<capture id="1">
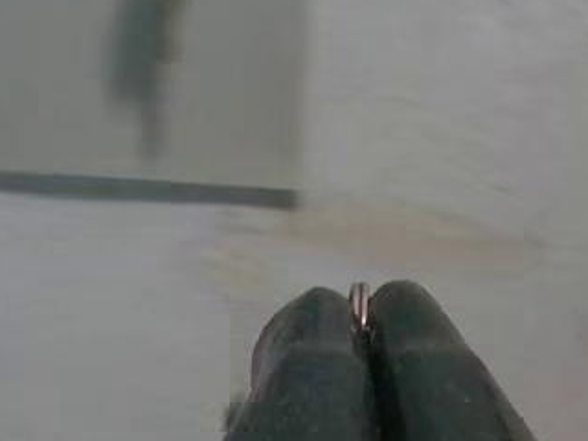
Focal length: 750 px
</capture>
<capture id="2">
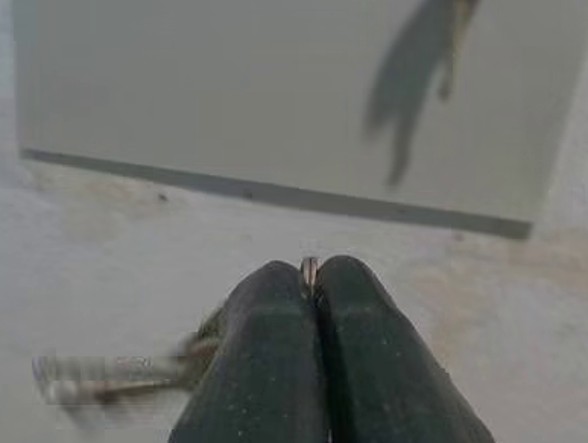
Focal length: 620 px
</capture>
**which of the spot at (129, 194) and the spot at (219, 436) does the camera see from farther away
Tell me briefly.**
The spot at (129, 194), I'd say.

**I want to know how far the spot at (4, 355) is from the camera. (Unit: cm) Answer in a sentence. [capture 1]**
That's 39.4 centimetres.

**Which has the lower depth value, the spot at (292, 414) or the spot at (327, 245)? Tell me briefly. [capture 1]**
Closer: the spot at (292, 414)

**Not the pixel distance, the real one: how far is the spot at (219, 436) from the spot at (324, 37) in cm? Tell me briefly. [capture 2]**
roughly 25.6 centimetres

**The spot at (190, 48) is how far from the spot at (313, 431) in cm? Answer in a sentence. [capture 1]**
The distance is about 28.6 centimetres.

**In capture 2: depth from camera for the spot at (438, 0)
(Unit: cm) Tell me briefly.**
27.8 centimetres.

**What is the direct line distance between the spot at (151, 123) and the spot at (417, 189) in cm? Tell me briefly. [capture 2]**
Approximately 14.1 centimetres.

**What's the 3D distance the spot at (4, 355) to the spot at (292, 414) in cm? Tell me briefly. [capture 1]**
Roughly 36.8 centimetres.

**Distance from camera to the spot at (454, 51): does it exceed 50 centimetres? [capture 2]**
no

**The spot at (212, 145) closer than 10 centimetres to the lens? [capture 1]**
no

